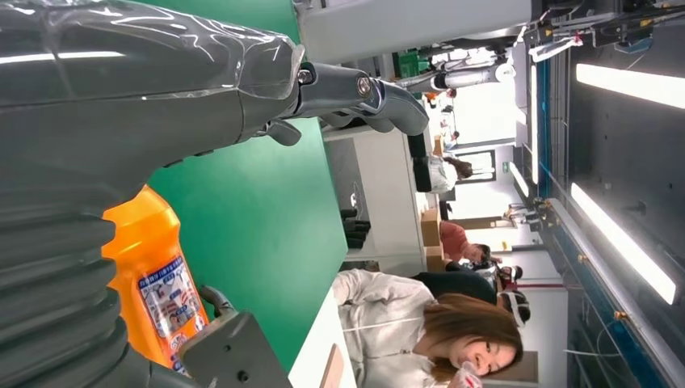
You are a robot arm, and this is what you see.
Comparing how far the spot at (430,278) and the spot at (501,71) are from the camera, the farther is the spot at (430,278).
The image puts the spot at (447,287) at a depth of 1.90 m.
distance from the spot at (447,287) to the spot at (501,71) is roughly 1.13 m
